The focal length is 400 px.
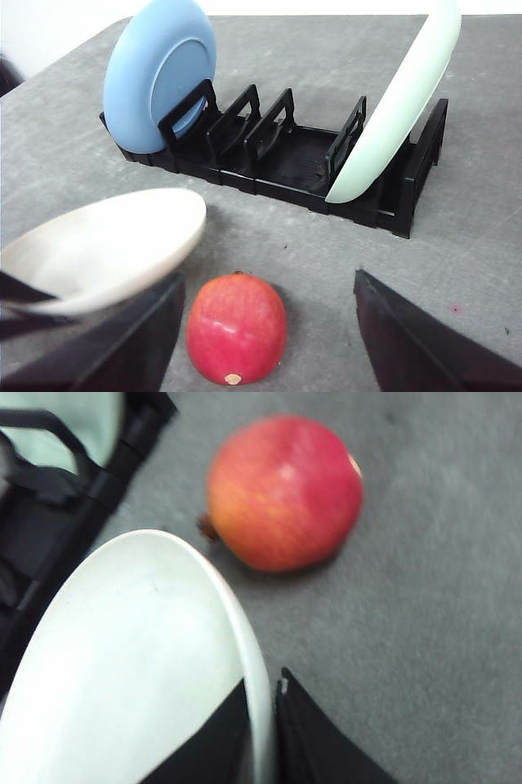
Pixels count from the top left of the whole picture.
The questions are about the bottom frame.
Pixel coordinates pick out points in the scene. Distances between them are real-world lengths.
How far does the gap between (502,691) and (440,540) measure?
0.08m

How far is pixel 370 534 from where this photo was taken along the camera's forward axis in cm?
22.7

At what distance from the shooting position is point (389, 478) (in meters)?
0.24

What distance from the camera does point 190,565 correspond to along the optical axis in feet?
0.57

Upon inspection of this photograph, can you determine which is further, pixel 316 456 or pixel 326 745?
pixel 316 456

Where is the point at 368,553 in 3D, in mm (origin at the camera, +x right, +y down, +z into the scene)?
(60, -19, 222)

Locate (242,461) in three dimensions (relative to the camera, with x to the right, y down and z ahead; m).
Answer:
(-0.008, -0.058, 0.185)

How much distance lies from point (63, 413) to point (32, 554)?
11.4 cm

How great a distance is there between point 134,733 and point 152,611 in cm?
5.8

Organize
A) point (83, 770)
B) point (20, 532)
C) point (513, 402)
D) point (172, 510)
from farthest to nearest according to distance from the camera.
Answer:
point (20, 532), point (172, 510), point (513, 402), point (83, 770)

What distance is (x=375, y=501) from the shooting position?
234mm

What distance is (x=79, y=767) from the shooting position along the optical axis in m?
0.20

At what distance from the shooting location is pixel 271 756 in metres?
0.09

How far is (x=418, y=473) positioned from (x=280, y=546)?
10.4 centimetres

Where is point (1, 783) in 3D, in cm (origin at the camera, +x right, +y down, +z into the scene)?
(-13.9, 10.4, 21.8)

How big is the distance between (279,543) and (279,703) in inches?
3.79

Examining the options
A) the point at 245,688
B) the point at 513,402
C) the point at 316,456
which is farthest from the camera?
the point at 513,402

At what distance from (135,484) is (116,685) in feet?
0.58

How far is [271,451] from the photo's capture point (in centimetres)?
18.2

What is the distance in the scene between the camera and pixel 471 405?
238 millimetres

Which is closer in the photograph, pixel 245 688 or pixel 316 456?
pixel 245 688

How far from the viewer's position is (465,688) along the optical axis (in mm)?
178

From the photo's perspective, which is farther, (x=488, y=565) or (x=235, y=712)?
(x=488, y=565)
